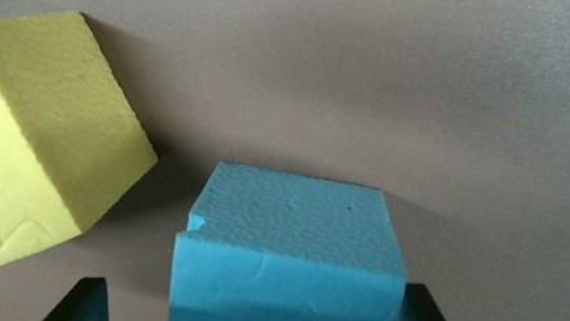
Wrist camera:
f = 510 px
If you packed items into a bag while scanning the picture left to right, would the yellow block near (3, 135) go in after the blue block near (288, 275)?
No
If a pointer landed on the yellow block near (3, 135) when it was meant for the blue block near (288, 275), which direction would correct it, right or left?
Right
